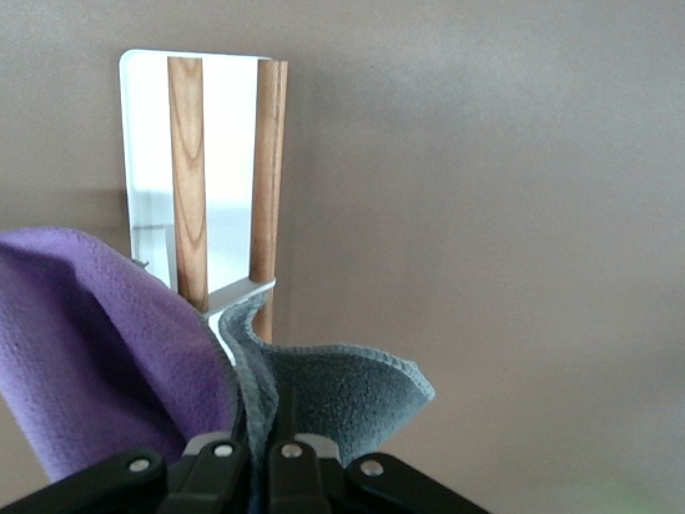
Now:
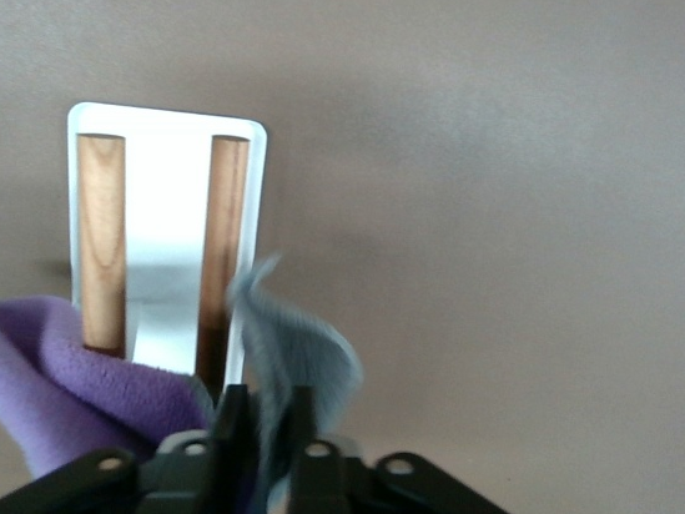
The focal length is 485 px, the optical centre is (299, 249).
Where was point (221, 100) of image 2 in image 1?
[244, 43]
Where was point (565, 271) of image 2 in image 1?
[542, 182]
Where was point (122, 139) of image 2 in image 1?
[200, 59]
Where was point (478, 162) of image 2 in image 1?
[463, 88]
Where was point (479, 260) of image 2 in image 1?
[468, 175]
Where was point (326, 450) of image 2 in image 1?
on the gripper
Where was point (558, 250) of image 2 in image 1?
[535, 163]
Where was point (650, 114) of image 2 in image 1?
[608, 38]
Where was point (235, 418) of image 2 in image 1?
on the gripper
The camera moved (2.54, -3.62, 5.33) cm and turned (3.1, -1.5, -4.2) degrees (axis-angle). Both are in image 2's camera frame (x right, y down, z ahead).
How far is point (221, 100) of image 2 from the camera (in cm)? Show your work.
Same point in image 1: (244, 43)
Lens distortion: small
Without the rotation = (244, 43) rotated by (-3.1, 1.5, 4.2) degrees = (272, 71)
Shift in x = 272 - 221 = 51 px
Pixels from centre = 272 - 299 = -27 px
Depth = (focal length * move right - pixels from centre * move ahead) / shift = (485 * 2.54 - (-27) * 5.33) / 51 = (1231.9 - (-143.91)) / 51 = 1375.81 / 51 = 27.0 cm
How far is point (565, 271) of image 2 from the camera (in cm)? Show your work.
Same point in image 1: (542, 182)
Lens distortion: small
Without the rotation = (542, 182) rotated by (-3.1, 1.5, 4.2) degrees = (560, 226)
Shift in y = 226 - 271 = -45 px
Pixels from centre = 226 - 249 = -23 px
Depth = (focal length * move down - pixels from centre * move ahead) / shift = (485 * (-3.62) - (-23) * 5.33) / (-45) = (-1755.7 - (-122.59)) / (-45) = -1633.11 / (-45) = 36.3 cm
